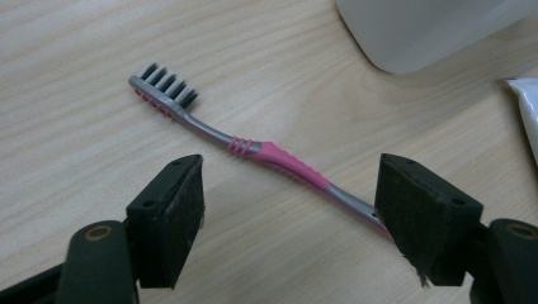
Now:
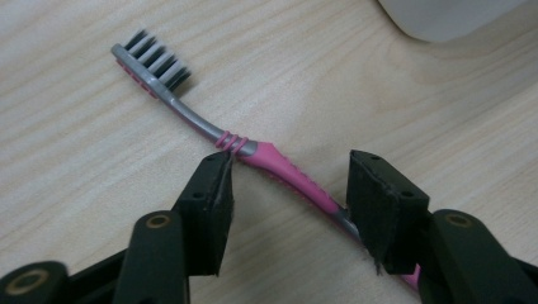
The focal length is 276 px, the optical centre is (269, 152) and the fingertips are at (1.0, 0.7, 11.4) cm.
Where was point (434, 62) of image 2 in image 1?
[395, 89]
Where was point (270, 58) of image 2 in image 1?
[274, 74]
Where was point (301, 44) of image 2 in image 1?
[298, 66]
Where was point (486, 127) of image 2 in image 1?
[432, 138]
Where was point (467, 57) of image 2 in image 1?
[418, 87]
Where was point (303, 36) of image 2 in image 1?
[299, 60]
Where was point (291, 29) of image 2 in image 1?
[290, 54]
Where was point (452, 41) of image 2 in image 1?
[408, 74]
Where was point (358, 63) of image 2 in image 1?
[340, 84]
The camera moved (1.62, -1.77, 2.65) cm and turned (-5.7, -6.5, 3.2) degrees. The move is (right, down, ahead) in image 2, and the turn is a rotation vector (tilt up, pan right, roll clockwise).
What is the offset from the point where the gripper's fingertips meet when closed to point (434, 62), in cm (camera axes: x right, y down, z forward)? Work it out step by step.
Same point in image 1: (395, 89)
Lens distortion: small
Corrected for the turn = (395, 89) rotated by (5.7, 6.5, -3.2) degrees = (435, 46)
Shift in y = 46 - 62 = -16 px
Pixels from centre = 46 - 152 = -106 px
Depth = (focal length · move down - pixels from centre · move ahead) / shift = (276 · (-1.77) - (-106) · 2.65) / (-16) = (-488.52 - (-280.9)) / (-16) = -207.62 / (-16) = 13.0 cm
Right of the camera = (x - centre x) · depth / focal length = (434 - 269) · 13.0 / 276 = 7.8 cm
Down from the camera = (y - centre y) · depth / focal length = (62 - 152) · 13.0 / 276 = -4.2 cm
From the fingertips = (right, down, depth) - fingertips = (7.8, -4.2, 13.0) - (1.0, 0.7, 11.4) = (6.8, -4.9, 1.6) cm
Between the fingers? no
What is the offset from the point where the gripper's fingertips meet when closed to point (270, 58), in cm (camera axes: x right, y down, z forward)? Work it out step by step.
Same point in image 1: (274, 74)
Lens distortion: small
Corrected for the turn = (274, 74) rotated by (5.7, 6.5, -3.2) degrees = (301, 42)
Shift in x = 301 - 270 = 31 px
Pixels from centre = 301 - 269 = 32 px
Depth = (focal length · move right - pixels from centre · move ahead) / shift = (276 · 1.62 - 32 · 2.65) / 31 = (447.12 - 84.8) / 31 = 362.32 / 31 = 11.7 cm
Right of the camera = (x - centre x) · depth / focal length = (270 - 269) · 11.7 / 276 = 0.0 cm
Down from the camera = (y - centre y) · depth / focal length = (58 - 152) · 11.7 / 276 = -4.0 cm
From the fingertips = (right, down, depth) - fingertips = (0.0, -4.0, 11.7) - (1.0, 0.7, 11.4) = (-1.0, -4.7, 0.3) cm
Between the fingers? no
